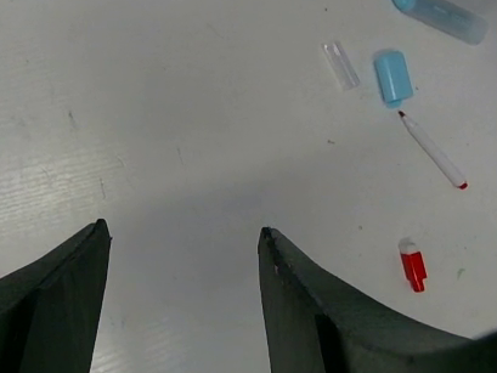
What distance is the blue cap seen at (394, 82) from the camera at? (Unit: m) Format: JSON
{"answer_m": 0.391}

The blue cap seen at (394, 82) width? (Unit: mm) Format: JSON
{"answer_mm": 24}

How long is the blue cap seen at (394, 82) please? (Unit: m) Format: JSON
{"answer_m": 0.046}

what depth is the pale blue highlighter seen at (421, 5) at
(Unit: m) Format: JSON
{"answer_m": 0.407}

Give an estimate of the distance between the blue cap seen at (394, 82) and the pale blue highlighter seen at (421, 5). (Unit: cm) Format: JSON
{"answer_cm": 7.8}

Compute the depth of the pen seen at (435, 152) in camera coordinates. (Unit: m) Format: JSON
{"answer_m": 0.412}

